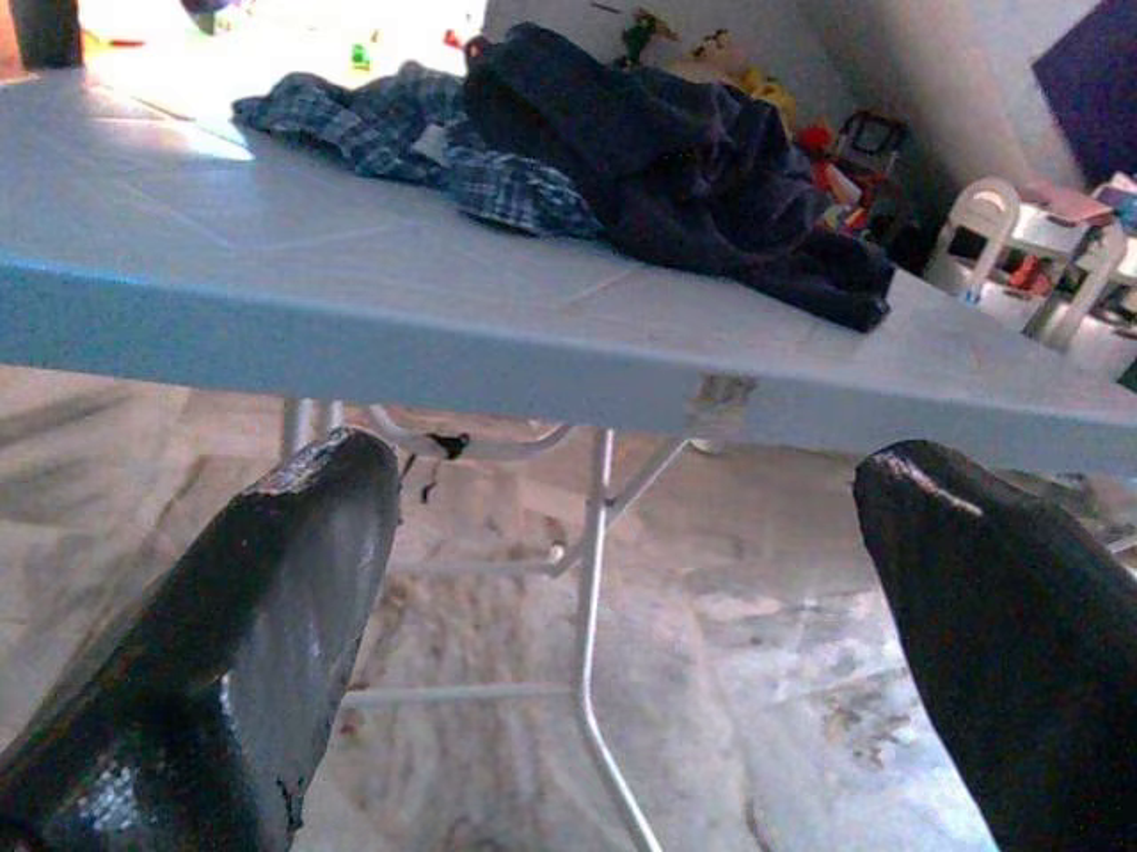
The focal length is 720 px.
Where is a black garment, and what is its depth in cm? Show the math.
Location: (688, 169)
Edges: (652, 262), (709, 86)
Size in the image = √((709 − 652)² + (262 − 86)²) = 185 px
Physical size ≈ 11.8 cm
Depth = focal length × physical size / size in the image = 720 × 11.8 / 185 = 45.9 cm
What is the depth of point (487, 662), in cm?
104.9
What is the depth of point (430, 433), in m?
0.798
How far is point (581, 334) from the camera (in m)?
0.341
